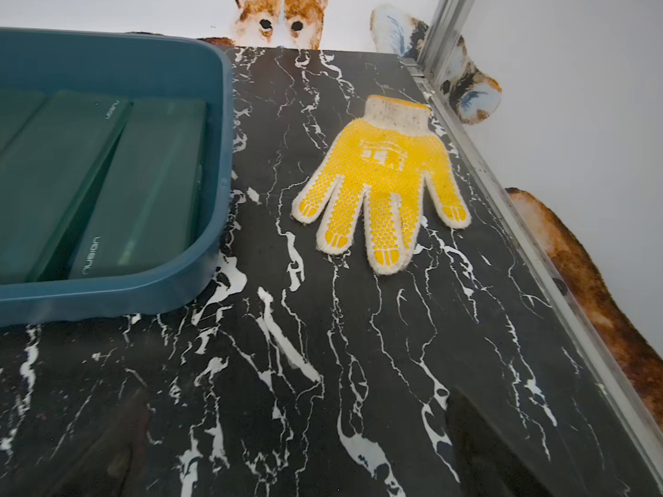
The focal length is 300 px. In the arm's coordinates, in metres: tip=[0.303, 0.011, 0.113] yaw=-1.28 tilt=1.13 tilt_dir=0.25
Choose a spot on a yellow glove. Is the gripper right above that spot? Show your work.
Yellow glove: at (381, 181)
Where the gripper would land: (284, 441)
Offset right in the image ≈ 0.086 m
Offset up in the image ≈ 0.200 m
Image right, in the arm's axes = (cos(yaw), sin(yaw)) = (cos(-1.28), sin(-1.28)) = (0.287, -0.958)
Image up, in the arm's axes = (-sin(yaw), cos(yaw)) = (0.958, 0.287)
Move = offset right × image right + offset up × image up = 0.086 × (0.287, -0.958) + 0.200 × (0.958, 0.287) = (0.216, -0.025) m
Goal = tip + move = (0.303, 0.011) + (0.216, -0.025) = (0.519, -0.014) m
Distance to move = √(0.216² + (-0.025)²) = 0.217 m
Lined up (within 0.02 m)? 0.217 ≥ 0.02, so no
